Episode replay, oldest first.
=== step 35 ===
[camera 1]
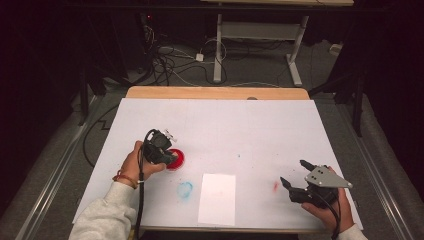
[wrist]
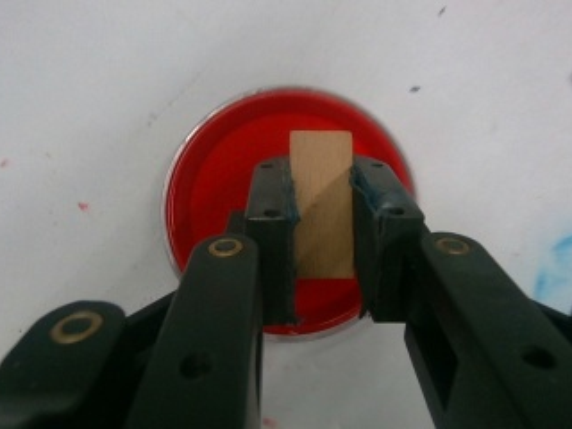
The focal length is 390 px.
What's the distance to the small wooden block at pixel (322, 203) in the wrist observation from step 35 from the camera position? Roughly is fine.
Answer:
4 inches.
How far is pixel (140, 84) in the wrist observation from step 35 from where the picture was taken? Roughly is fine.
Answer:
6 inches from the camera.
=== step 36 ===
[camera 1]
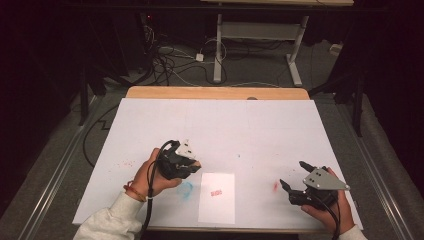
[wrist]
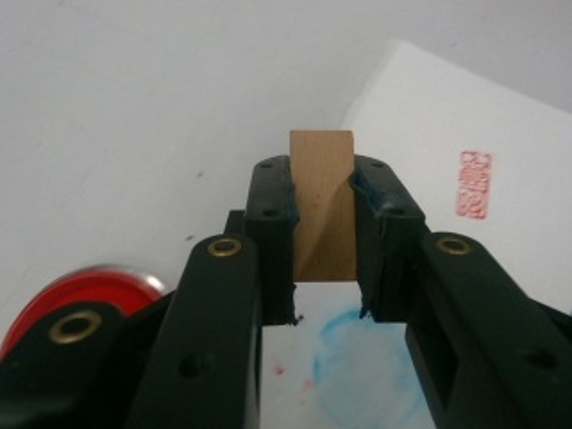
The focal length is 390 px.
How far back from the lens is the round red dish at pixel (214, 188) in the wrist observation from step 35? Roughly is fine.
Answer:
I'd say 5 inches.
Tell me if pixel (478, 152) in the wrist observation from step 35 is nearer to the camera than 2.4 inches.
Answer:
No
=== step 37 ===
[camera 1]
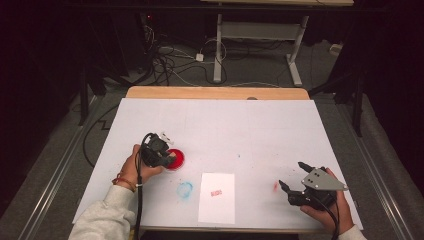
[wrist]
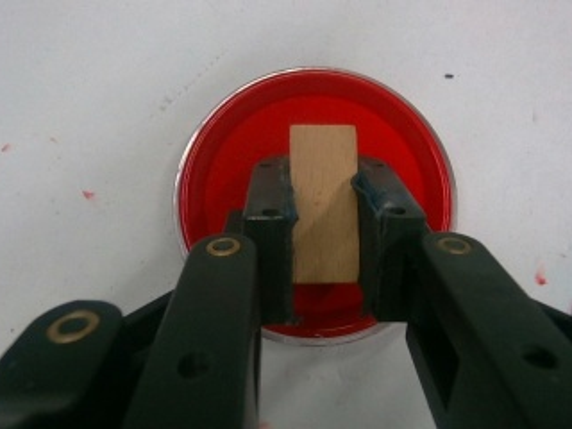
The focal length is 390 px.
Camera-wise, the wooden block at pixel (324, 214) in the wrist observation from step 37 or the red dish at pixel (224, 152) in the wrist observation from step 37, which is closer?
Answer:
It's the wooden block.
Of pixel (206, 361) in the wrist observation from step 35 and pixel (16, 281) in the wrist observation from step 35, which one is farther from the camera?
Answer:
Pixel (16, 281) in the wrist observation from step 35, by depth.
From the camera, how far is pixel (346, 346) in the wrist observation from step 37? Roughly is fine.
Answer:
Roughly 5 inches.
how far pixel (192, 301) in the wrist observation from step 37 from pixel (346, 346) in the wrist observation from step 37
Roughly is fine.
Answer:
3 inches
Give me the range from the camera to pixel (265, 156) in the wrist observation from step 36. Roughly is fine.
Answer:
Roughly 7 inches from the viewpoint.
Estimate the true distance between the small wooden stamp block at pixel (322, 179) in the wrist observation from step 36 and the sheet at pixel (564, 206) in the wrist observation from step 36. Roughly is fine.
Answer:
Around 5 inches, point to point.
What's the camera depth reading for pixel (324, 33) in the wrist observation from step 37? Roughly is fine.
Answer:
5 inches.
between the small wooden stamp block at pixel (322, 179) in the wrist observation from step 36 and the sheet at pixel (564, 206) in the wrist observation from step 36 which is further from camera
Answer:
I think the sheet.
